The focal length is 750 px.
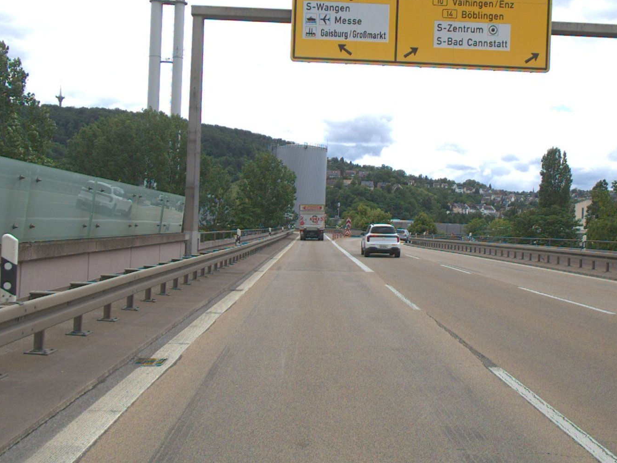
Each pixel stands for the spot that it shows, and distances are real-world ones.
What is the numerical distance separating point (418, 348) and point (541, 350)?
1514 millimetres

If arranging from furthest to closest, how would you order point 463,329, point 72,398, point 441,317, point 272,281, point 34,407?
point 272,281, point 441,317, point 463,329, point 72,398, point 34,407

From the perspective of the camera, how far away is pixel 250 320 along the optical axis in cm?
1189

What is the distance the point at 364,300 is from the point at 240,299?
2569 millimetres

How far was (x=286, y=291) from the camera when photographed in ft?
58.1

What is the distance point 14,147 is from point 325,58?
443 inches

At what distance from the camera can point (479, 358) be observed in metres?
8.59

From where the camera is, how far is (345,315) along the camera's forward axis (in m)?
12.8

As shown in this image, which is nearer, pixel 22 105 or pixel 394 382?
pixel 394 382

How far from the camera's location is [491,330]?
1106 cm

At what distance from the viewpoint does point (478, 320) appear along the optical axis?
1221 centimetres

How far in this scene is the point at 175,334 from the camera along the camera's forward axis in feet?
33.4

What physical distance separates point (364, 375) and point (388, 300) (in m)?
8.07

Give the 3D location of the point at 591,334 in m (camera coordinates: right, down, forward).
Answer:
(4.07, 1.41, 10.66)

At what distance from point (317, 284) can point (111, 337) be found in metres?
11.0

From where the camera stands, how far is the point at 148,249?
56.6 ft

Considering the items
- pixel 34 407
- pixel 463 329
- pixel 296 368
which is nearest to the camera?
pixel 34 407

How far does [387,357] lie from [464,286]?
38.0ft

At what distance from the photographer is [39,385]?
657 centimetres

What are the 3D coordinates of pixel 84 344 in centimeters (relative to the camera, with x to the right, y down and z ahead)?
(-259, 124, 875)

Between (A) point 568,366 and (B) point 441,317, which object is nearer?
(A) point 568,366

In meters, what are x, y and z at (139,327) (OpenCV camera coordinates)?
(-2.31, 1.25, 10.27)

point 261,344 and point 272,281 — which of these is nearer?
point 261,344
